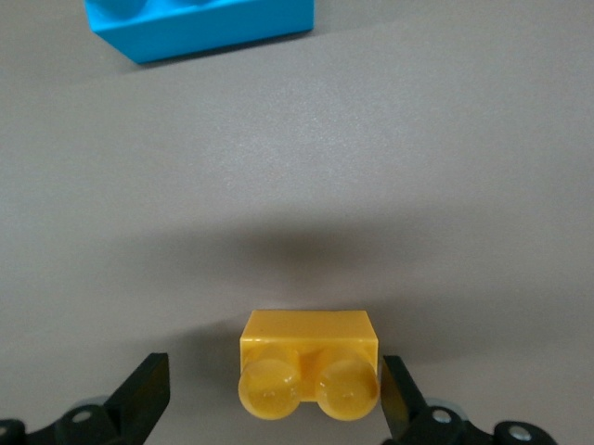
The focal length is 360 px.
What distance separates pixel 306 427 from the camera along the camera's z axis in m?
0.205

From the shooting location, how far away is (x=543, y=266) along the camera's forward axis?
191 mm

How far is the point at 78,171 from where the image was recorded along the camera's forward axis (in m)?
0.189

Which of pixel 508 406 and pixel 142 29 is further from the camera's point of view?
pixel 508 406

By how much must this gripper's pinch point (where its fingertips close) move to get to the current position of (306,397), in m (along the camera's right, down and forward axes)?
(0.014, 0.019, 0.006)

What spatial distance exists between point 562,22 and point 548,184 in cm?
7.9

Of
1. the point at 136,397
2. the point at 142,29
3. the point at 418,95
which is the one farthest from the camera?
the point at 418,95

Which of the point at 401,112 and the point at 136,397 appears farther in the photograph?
the point at 401,112

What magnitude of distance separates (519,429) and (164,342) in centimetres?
17.0

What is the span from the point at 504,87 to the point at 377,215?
9.0 centimetres

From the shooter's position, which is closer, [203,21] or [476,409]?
[203,21]

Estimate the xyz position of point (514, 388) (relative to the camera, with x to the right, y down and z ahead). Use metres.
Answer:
(0.120, 0.091, 0.199)

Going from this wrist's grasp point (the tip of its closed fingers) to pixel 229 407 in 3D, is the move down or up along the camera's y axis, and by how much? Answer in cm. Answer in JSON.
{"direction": "down", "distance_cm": 4.1}

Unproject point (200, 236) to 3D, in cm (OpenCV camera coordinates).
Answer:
(-5.3, 0.6, 19.2)

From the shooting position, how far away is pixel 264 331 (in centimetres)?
17.6

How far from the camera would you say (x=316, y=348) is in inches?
6.70

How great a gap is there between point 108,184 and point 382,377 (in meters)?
0.165

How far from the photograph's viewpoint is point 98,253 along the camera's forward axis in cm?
19.4

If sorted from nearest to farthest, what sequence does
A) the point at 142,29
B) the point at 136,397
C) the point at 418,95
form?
the point at 136,397
the point at 142,29
the point at 418,95

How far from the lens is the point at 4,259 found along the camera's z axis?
0.196 metres

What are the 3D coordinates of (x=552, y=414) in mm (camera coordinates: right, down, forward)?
(142, 106, 201)

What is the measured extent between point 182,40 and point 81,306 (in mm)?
150

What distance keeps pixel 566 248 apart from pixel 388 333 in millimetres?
105

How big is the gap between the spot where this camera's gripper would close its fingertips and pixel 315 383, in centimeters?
2.0

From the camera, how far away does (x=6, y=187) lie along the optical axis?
7.51 inches

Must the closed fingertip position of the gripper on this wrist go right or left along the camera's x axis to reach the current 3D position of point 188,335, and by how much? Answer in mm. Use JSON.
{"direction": "left", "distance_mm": 51}

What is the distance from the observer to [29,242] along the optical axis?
0.194m
